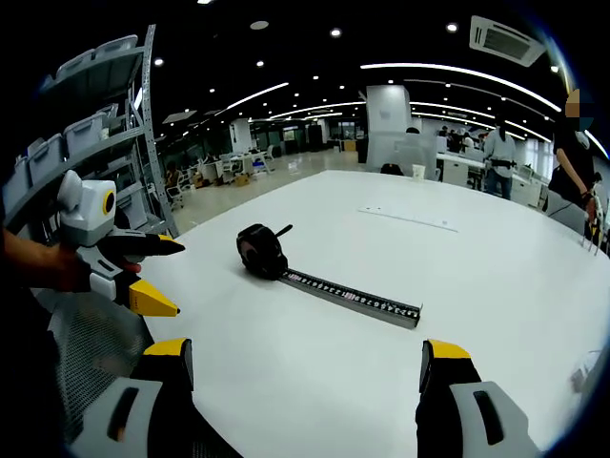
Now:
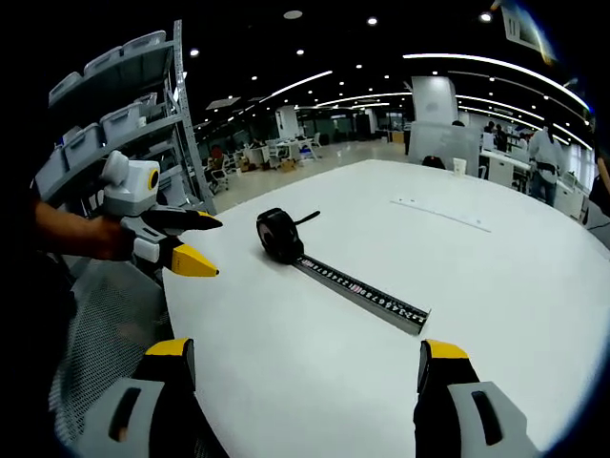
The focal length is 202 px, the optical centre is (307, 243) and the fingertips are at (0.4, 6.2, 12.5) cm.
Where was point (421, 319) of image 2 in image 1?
[415, 314]
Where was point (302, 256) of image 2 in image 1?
[287, 270]
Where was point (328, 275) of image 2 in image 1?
[318, 286]
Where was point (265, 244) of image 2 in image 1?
[246, 262]
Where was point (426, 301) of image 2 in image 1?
[417, 298]
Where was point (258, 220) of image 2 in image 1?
[239, 238]
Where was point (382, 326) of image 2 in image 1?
[379, 326]
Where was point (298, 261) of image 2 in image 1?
[284, 276]
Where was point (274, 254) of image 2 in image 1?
[257, 270]
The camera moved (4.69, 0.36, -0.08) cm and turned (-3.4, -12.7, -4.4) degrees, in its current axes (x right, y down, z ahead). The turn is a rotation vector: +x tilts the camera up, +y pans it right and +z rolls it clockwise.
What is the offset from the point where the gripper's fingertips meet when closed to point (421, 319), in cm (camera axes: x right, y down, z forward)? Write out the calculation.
In image 1: (415, 314)
Lens distortion: significant, but it mostly cancels in the depth
With the camera's turn undone = (415, 314) rotated by (3.4, 12.7, 4.4) degrees = (471, 322)
Disparity in x = 471 - 421 = 50 px
Pixels from centre = 471 - 307 = 164 px
Depth = (focal length * move right - pixels from centre * move ahead) / disparity = (202 * 4.69 - 164 * (-0.08)) / 50 = (947.38 - (-13.12)) / 50 = 960.5 / 50 = 19.2 cm
Right of the camera: about 12.9 cm
Down from the camera: about 8.7 cm
Offset = (right, down, depth) - fingertips = (12.9, 8.7, 19.2) - (0.4, 6.2, 12.5) = (12.5, 2.5, 6.7) cm
Is that point where the fingertips would close? no
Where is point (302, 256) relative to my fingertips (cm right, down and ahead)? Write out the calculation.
In image 1: (287, 270)
Lens distortion: small
With the camera's turn undone = (287, 270) rotated by (3.4, 12.7, 4.4) degrees = (330, 258)
Disparity in x = 330 - 302 = 28 px
Pixels from centre = 330 - 307 = 23 px
Depth = (focal length * move right - pixels from centre * move ahead) / disparity = (202 * 4.69 - 23 * (-0.08)) / 28 = (947.38 - (-1.84)) / 28 = 949.22 / 28 = 33.9 cm
Right of the camera = (x - centre x) * depth / focal length = (302 - 307) * 33.9 / 202 = -0.8 cm
Down from the camera = (y - centre y) * depth / focal length = (256 - 243) * 33.9 / 202 = 2.2 cm
Offset = (right, down, depth) - fingertips = (-0.8, 2.2, 33.9) - (0.4, 6.2, 12.5) = (-1.2, -4.0, 21.4) cm
Is that point where the fingertips would close? no
